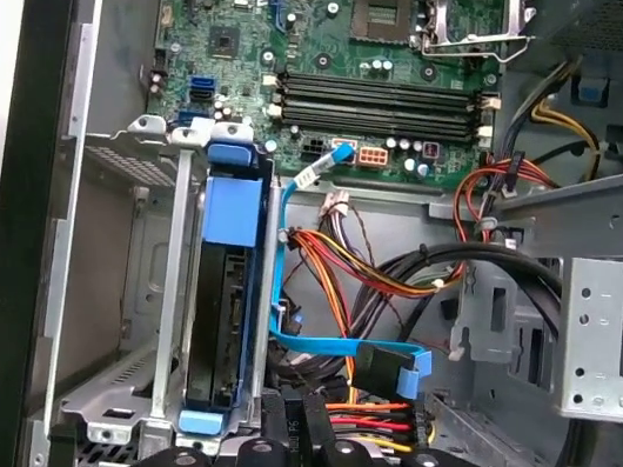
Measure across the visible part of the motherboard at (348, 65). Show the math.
True span ≈ 24.6 cm
Edge pixels: (154, 62), (498, 68)
Span in pixels = sqrt((498 - 154)^2 + (68 - 62)^2) = 344 px
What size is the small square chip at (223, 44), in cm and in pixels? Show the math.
True span ≈ 2.3 cm
Edge pixels: (223, 26), (223, 58)
Span in pixels = 58 - 26 = 32 px
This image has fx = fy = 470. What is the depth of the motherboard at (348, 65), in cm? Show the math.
Distance = focal length * true span / span in pixels = 470 * 24.6 / 344 = 33.6 cm
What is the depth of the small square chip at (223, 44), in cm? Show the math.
Distance = focal length * true span / span in pixels = 470 * 2.3 / 32 = 33.8 cm
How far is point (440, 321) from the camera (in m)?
0.339
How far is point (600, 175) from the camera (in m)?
0.335
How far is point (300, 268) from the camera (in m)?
0.342
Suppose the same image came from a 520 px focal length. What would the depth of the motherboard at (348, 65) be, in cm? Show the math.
Distance = focal length * true span / span in pixels = 520 * 24.6 / 344 = 37.2 cm
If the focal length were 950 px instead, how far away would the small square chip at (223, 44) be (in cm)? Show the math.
Distance = focal length * true span / span in pixels = 950 * 2.3 / 32 = 68.3 cm
